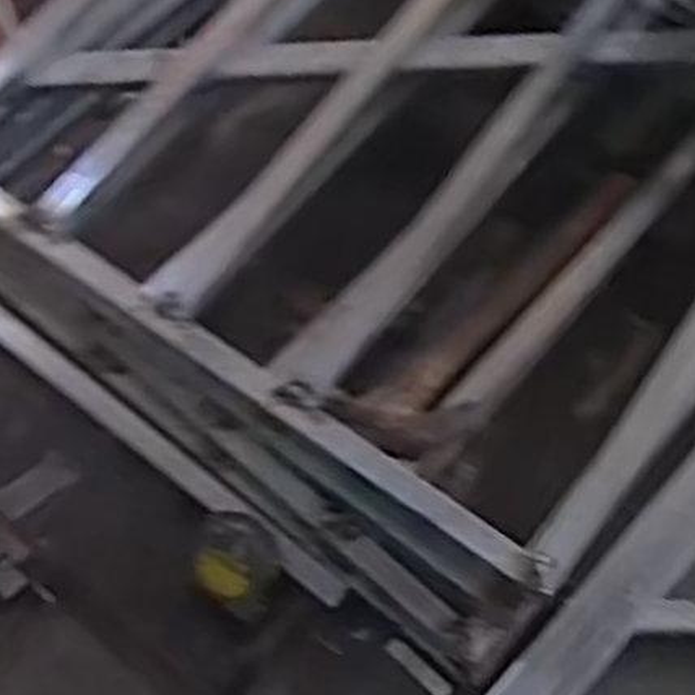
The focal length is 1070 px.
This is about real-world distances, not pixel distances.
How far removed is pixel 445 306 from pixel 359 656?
289 mm

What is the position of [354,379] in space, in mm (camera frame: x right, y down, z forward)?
(5, 24, 793)

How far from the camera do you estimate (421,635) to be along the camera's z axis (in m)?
0.709

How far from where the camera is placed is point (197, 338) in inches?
29.11

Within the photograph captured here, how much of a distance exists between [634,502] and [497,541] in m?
0.122

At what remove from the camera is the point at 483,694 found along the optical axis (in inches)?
27.35

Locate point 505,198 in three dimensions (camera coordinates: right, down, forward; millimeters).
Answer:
(127, -118, 882)

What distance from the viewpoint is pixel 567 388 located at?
846mm

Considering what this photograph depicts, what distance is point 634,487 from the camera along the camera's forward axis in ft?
2.475

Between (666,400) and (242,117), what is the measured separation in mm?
428

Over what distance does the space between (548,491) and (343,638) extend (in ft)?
0.598

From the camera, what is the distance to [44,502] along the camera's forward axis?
0.756 metres

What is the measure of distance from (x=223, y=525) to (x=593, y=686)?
269 mm

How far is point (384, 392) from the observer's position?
30.51 inches

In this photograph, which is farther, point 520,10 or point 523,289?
point 520,10

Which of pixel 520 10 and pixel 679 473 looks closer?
pixel 679 473

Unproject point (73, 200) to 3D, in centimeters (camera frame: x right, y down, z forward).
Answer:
(-19.7, -10.5, 77.3)

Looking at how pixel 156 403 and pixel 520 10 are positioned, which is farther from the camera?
pixel 520 10

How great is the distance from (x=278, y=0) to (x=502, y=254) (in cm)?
27.0

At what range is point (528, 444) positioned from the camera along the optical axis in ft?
2.668

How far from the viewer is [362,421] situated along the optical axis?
29.81 inches
